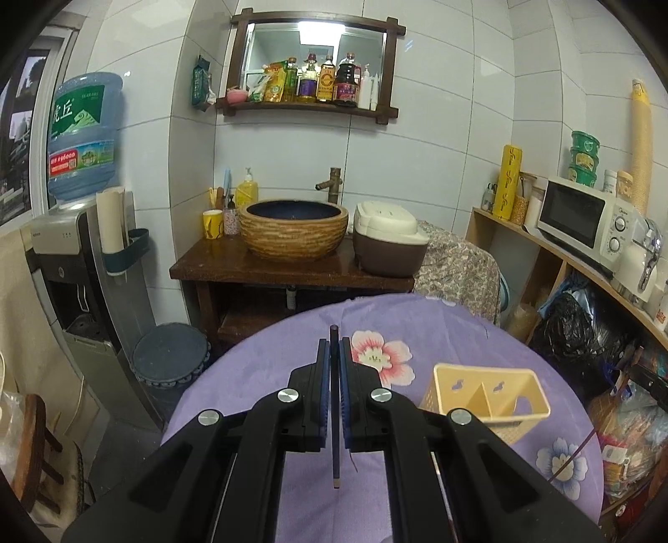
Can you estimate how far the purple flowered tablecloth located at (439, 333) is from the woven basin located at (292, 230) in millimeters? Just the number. 477
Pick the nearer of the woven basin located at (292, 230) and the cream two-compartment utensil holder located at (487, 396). cream two-compartment utensil holder
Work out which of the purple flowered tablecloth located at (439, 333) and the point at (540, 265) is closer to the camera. purple flowered tablecloth located at (439, 333)
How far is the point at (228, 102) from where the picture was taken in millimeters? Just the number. 780
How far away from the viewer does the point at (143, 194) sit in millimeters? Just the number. 629
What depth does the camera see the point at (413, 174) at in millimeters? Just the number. 1082
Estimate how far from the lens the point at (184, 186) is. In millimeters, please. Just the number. 740
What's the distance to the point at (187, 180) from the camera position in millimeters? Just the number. 754
